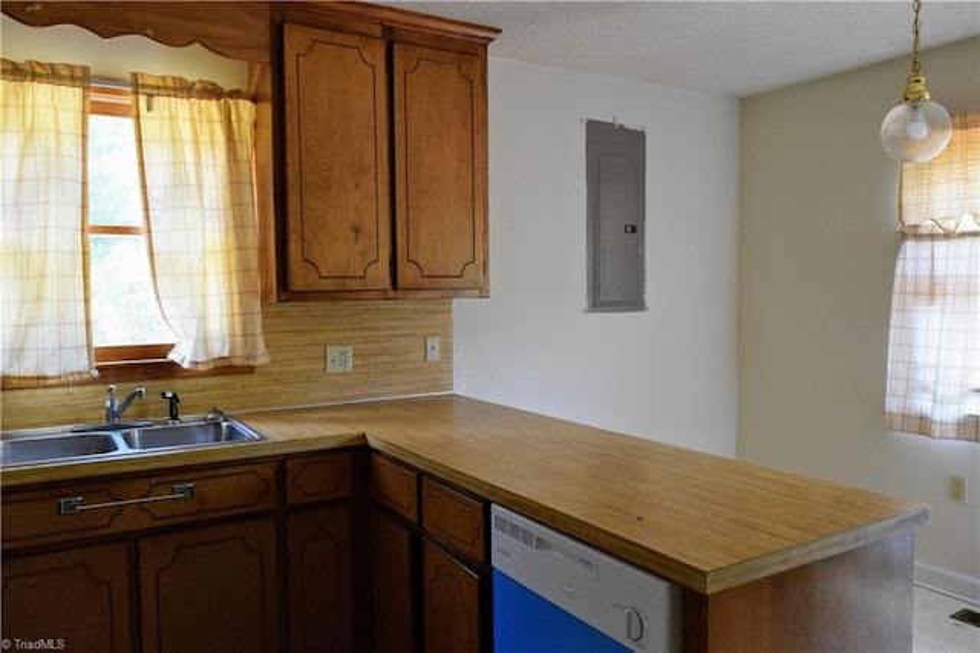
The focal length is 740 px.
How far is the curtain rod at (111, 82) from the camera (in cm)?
259.7
